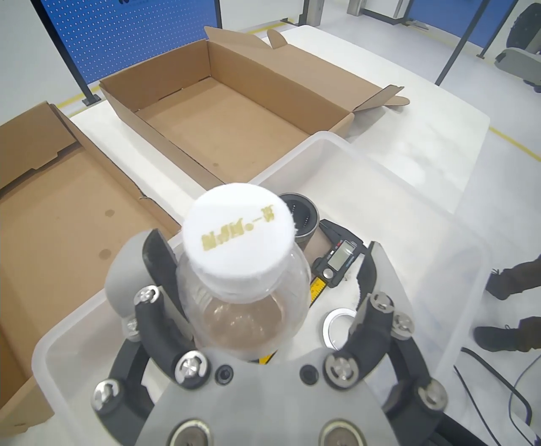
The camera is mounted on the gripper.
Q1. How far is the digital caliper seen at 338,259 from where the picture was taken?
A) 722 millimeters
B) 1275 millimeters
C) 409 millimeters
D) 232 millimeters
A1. D)

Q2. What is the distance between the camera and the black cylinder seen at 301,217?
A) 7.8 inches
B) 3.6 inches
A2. A)

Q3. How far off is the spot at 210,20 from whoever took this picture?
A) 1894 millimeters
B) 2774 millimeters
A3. A)

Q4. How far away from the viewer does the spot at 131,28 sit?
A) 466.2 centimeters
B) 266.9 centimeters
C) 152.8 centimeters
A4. C)

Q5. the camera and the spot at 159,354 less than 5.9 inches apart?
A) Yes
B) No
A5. A)

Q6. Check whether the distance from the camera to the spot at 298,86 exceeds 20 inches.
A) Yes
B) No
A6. B)

